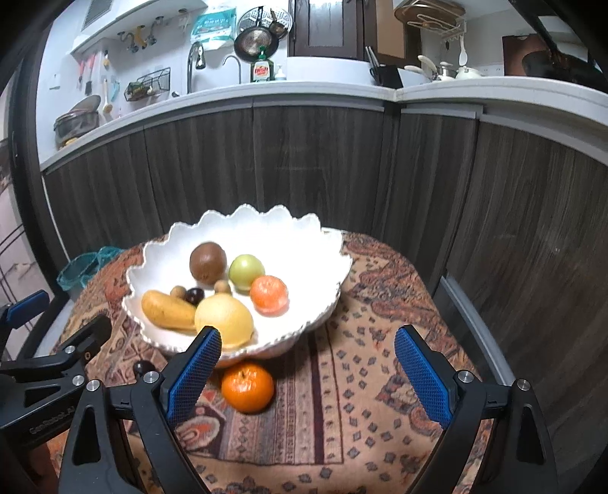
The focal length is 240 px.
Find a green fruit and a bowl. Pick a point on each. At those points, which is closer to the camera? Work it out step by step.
Green fruit: at (246, 268), depth ≈ 28.0 cm
Bowl: at (296, 251), depth ≈ 34.8 cm
Comparison: 28.0 < 34.8
Closer: green fruit
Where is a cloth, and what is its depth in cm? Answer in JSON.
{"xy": [345, 424], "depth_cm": 16.6}
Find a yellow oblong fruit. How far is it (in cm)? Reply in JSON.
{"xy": [220, 311], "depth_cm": 20.9}
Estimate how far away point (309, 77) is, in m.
0.911
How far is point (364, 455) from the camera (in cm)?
13.9
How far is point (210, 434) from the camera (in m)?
0.152
